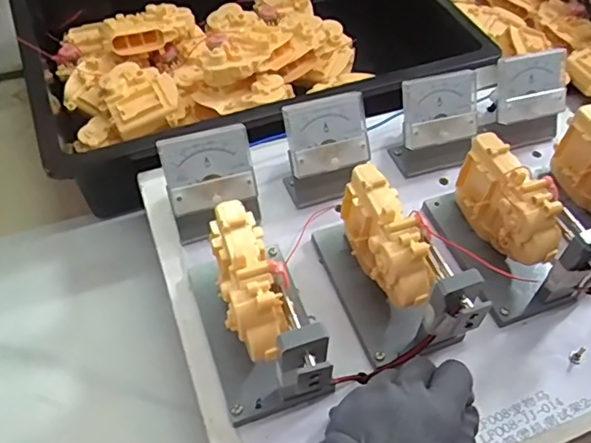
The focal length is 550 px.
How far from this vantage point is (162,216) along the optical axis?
44.4 cm

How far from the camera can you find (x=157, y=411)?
16.31 inches

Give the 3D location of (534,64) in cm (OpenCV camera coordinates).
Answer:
(20.8, -13.7, 46.9)

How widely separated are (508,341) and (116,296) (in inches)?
12.66

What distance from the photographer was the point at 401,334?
377 millimetres

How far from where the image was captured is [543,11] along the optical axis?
28.65 inches

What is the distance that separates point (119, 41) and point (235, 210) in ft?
1.089

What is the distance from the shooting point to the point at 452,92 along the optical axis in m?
0.451

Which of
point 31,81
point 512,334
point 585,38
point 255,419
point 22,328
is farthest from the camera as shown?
point 585,38

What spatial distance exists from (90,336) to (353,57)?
41.7 centimetres

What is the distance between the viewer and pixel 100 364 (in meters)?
0.448

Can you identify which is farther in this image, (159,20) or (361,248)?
(159,20)

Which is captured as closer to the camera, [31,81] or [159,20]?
[31,81]

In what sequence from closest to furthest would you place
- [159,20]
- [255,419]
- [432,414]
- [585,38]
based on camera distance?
[432,414] → [255,419] → [159,20] → [585,38]

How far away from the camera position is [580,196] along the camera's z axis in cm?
44.0

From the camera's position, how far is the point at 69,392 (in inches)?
17.17

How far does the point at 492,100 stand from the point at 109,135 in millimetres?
369

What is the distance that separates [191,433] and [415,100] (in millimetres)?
309

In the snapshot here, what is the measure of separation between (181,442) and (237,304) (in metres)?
0.141

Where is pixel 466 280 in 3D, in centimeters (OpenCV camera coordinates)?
(10.1, 3.5, 32.0)

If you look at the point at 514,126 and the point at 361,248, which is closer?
the point at 361,248

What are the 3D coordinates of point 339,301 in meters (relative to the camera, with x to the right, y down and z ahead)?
(0.032, 0.058, 0.400)

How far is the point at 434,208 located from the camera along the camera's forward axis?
446 mm
